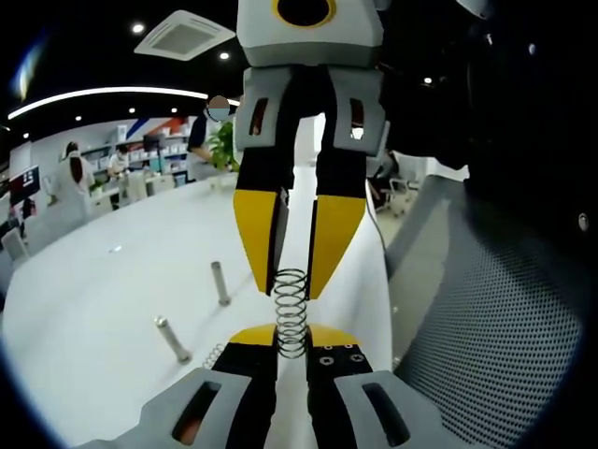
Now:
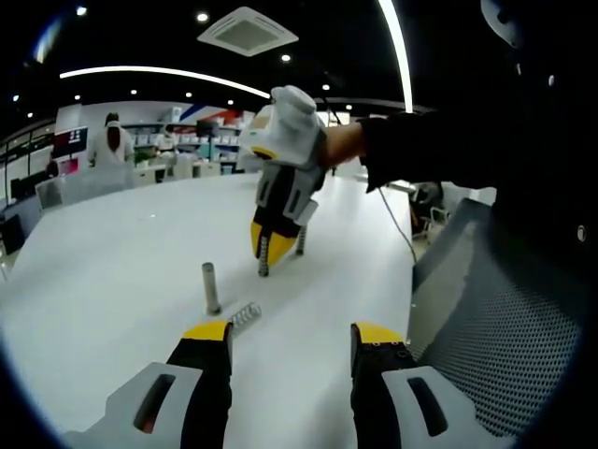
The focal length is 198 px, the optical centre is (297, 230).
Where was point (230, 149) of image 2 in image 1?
[180, 157]
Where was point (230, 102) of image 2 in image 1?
[173, 110]
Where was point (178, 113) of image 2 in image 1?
[124, 131]
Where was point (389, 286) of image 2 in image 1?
[361, 283]
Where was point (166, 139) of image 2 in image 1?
[119, 160]
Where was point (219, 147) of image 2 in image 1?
[168, 158]
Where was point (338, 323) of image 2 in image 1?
hidden
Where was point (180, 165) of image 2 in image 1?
[133, 185]
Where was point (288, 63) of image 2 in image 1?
[227, 60]
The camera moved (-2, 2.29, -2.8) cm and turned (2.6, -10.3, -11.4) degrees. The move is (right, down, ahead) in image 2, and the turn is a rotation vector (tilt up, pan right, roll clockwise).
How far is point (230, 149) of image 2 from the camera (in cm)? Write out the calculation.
Match in image 1: (180, 157)
Lens distortion: too large to triangulate
Depth ≈ 412.8 cm
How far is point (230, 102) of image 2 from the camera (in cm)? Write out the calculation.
Match in image 1: (173, 110)
Lens distortion: too large to triangulate
Depth ≈ 386.6 cm
